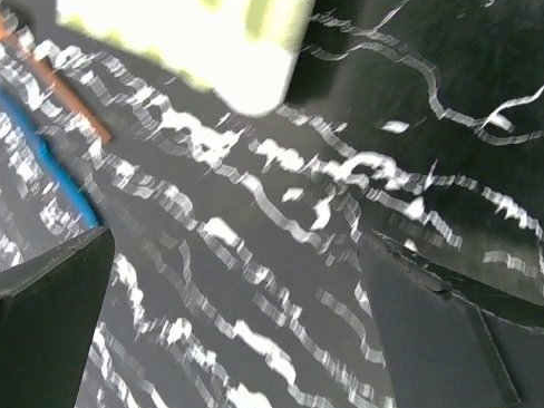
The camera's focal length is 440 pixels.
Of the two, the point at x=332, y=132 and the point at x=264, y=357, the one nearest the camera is the point at x=332, y=132.
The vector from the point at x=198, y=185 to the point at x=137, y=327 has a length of 162 mm.
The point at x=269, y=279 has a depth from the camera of 272 mm.
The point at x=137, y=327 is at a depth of 374 mm.
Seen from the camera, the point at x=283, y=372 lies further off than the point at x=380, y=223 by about 65 mm.
